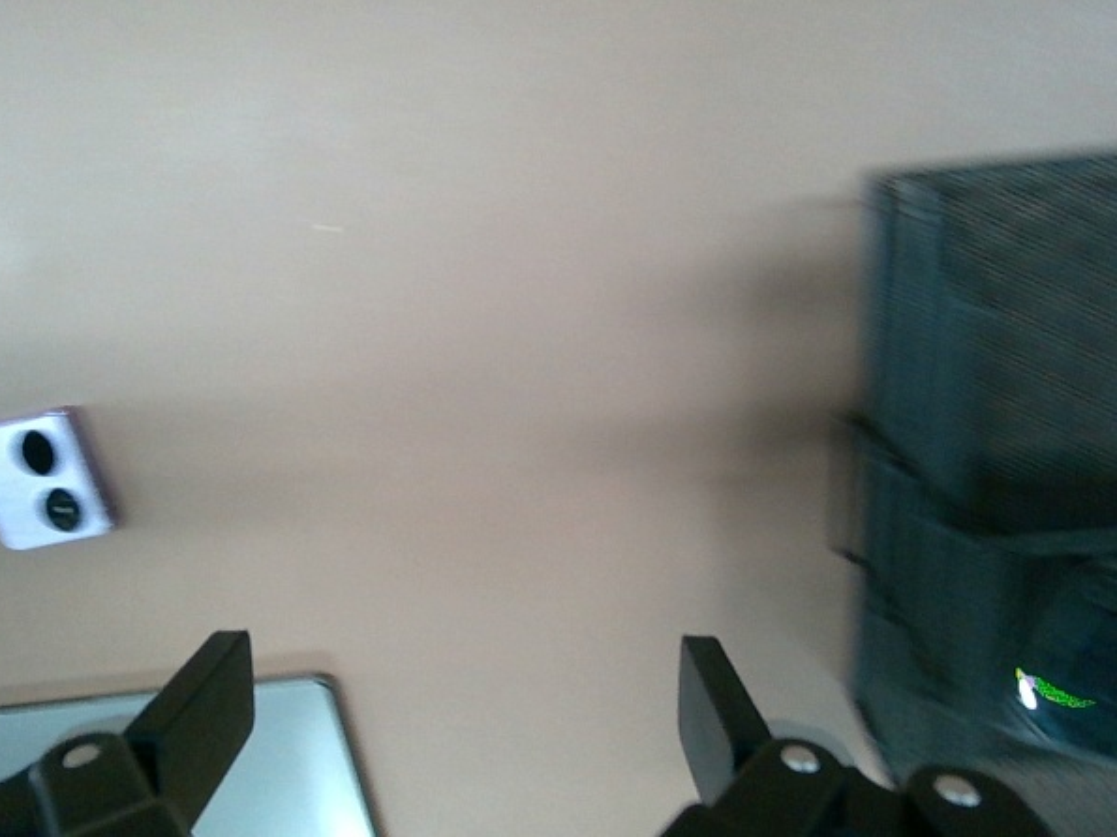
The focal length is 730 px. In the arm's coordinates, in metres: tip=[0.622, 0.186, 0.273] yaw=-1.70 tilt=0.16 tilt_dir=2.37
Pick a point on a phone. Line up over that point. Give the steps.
Phone: pixel (32, 477)
Going straight down, the gripper lands at: (544, 377)
Error right in the picture ≈ -0.332 m
Error up in the picture ≈ -0.069 m
Picture right, in the arm's axes = (cos(yaw), sin(yaw)) = (cos(-1.70), sin(-1.70)) = (-0.129, -0.992)
Picture up, in the arm's axes = (-sin(yaw), cos(yaw)) = (0.992, -0.129)
Move = error right × picture right + error up × picture up = -0.332 × (-0.129, -0.992) + (-0.069) × (0.992, -0.129) = (-0.026, 0.338) m
New position = tip + move = (0.622, 0.186) + (-0.026, 0.338) = (0.596, 0.524) m
Distance to move = √((-0.026)² + 0.338²) = 0.339 m
Lined up before moving (within 0.02 m)? 0.339 ≥ 0.02, so no
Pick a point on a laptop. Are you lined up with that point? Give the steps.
Laptop: pixel (297, 762)
Going straight down, the gripper lands at: (544, 377)
Error right in the picture ≈ -0.176 m
Error up in the picture ≈ -0.285 m
Picture right, in the arm's axes = (cos(yaw), sin(yaw)) = (cos(-1.70), sin(-1.70)) = (-0.129, -0.992)
Picture up, in the arm's axes = (-sin(yaw), cos(yaw)) = (0.992, -0.129)
Move = error right × picture right + error up × picture up = -0.176 × (-0.129, -0.992) + (-0.285) × (0.992, -0.129) = (-0.260, 0.211) m
New position = tip + move = (0.622, 0.186) + (-0.260, 0.211) = (0.362, 0.397) m
Distance to move = √((-0.260)² + 0.211²) = 0.335 m
Lined up (within 0.02 m)? 0.335 ≥ 0.02, so no
